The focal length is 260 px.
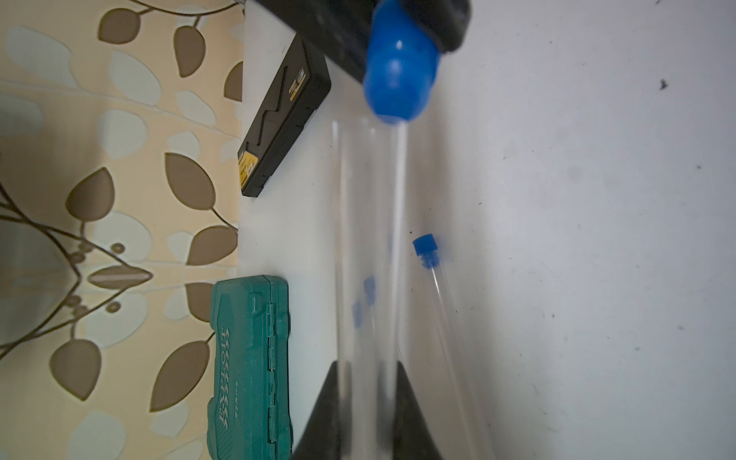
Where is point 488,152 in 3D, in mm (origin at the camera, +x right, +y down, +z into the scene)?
(76, -45, 162)

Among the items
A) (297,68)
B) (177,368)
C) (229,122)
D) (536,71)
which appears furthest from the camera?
(229,122)

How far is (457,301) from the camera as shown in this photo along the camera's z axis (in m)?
0.172

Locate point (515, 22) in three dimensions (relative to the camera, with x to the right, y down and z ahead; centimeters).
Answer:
(8.9, -11.7, 15.5)

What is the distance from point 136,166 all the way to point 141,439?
1.376 ft

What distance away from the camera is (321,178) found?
0.300 meters

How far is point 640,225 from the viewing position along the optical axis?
0.368 feet

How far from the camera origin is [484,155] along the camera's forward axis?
6.45 inches

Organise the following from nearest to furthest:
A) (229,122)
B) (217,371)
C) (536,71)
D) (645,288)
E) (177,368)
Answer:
(645,288)
(536,71)
(217,371)
(177,368)
(229,122)

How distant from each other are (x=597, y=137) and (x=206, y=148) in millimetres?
598

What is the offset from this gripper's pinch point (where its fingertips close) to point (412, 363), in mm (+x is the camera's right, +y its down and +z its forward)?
(34, 45, 99)

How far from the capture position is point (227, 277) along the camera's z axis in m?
0.518

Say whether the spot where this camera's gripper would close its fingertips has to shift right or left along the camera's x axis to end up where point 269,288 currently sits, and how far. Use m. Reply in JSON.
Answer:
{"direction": "left", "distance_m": 0.122}

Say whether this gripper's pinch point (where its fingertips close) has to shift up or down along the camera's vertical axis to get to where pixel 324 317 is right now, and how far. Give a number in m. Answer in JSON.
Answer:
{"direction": "down", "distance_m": 0.040}

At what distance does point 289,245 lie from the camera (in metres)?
0.349

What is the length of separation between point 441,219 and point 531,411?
0.114 metres

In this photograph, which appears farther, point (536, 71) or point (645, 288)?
point (536, 71)

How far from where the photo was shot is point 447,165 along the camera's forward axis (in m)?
0.183

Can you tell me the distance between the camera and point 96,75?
0.421m

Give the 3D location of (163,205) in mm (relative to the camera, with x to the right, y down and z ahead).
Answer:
(-369, -40, 462)

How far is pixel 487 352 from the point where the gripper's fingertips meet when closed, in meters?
0.096

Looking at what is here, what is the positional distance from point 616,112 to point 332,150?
9.13 inches

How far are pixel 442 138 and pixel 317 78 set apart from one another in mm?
176

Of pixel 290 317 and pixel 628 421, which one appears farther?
pixel 290 317

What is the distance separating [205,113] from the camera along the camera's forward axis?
522mm

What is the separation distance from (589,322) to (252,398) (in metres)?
0.318
